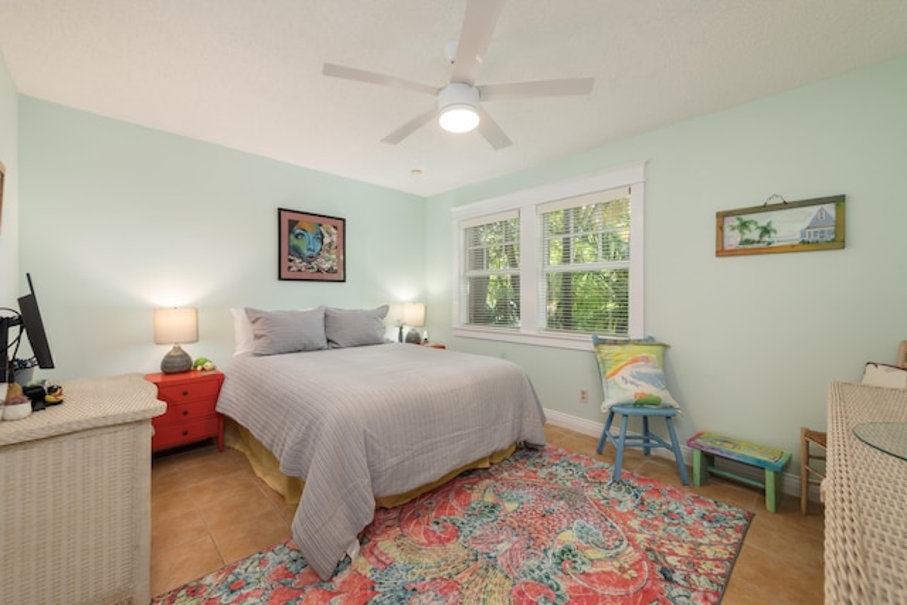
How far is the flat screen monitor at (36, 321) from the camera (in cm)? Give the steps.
Edges: (25, 275), (51, 369)
Physical span ≈ 37.4 cm
Apparent span = √((51 − 25)² + (369 − 275)²) = 98 px
Focal length ≈ 370 px
Depth = focal length × physical span ÷ apparent span = 370 × 37.4 ÷ 98 = 141.2 cm
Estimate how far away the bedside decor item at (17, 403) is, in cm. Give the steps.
Edges: (15, 382), (15, 420)
Physical span ≈ 13.3 cm
Apparent span = 420 − 382 = 38 px
Depth = focal length × physical span ÷ apparent span = 370 × 13.3 ÷ 38 = 129.5 cm
